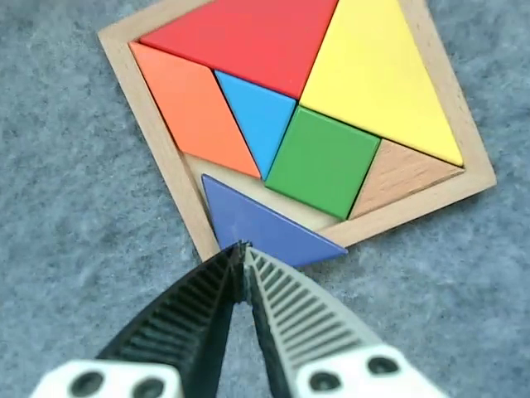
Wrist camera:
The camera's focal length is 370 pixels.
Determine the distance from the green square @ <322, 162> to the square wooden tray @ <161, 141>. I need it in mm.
The distance is about 66mm.
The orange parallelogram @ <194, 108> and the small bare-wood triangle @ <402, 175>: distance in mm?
Looks like 86mm.
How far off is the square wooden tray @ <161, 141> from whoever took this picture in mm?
The depth is 153mm.
